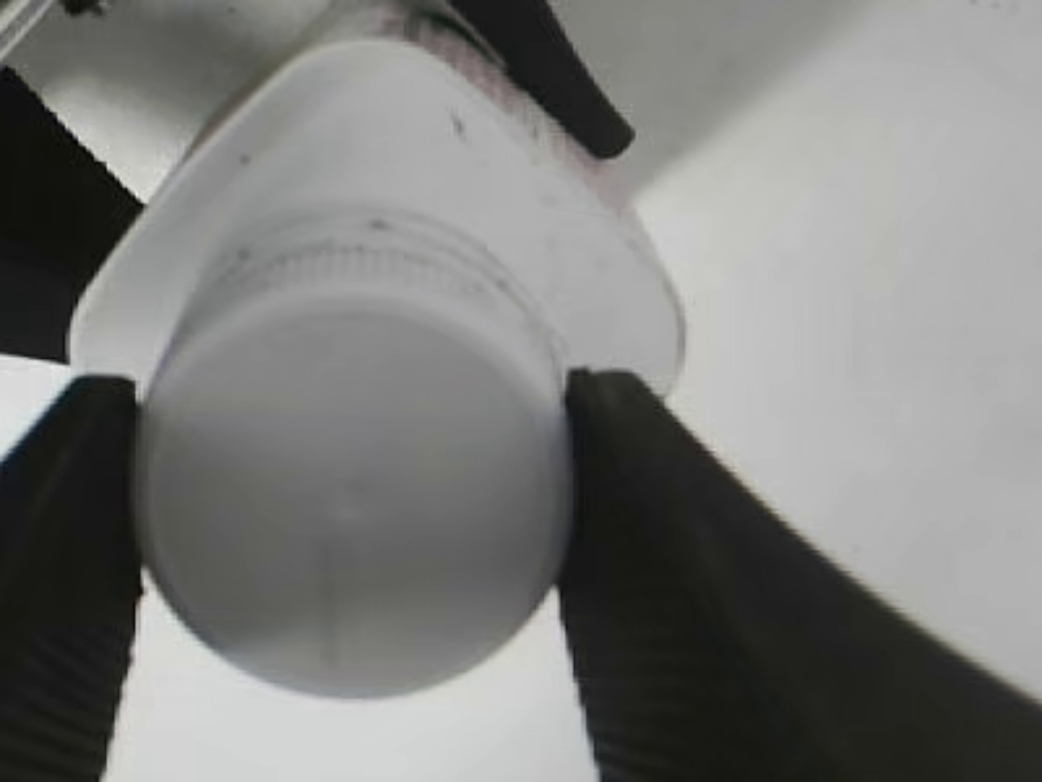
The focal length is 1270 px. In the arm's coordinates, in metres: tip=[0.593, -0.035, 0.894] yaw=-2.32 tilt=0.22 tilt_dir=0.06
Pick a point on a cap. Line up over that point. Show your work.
Cap: pixel (342, 525)
Going straight down, the gripper lands at: (356, 471)
Offset right in the image: about 0.001 m
Offset up in the image: about 0.002 m
Image right, in the arm's axes = (cos(yaw), sin(yaw)) = (cos(-2.32), sin(-2.32)) = (-0.681, -0.732)
Image up, in the arm's axes = (-sin(yaw), cos(yaw)) = (0.732, -0.681)
Move = offset right * image right + offset up * image up = 0.001 * (-0.681, -0.732) + 0.002 * (0.732, -0.681) = (0.001, -0.002) m
Goal = tip + move = (0.593, -0.035) + (0.001, -0.002) = (0.594, -0.037) m
Distance to move = sqrt(0.001^2 + (-0.002)^2) = 0.002 m
Lined up already (within 0.02 m)? 0.002 < 0.02, so yes
